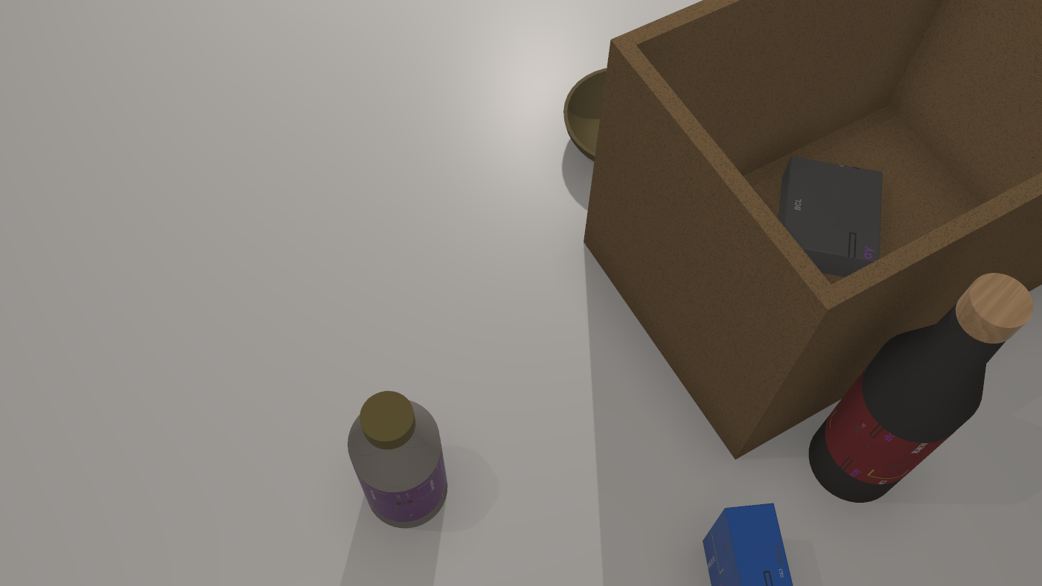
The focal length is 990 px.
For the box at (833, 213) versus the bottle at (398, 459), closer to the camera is the bottle.
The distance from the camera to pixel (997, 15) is 68.0cm.
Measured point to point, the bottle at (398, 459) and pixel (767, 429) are 24.7cm apart.
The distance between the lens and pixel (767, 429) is 64.7cm.
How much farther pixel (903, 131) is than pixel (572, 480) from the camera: 14.3cm.
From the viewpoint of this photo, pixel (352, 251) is 75.0cm away.
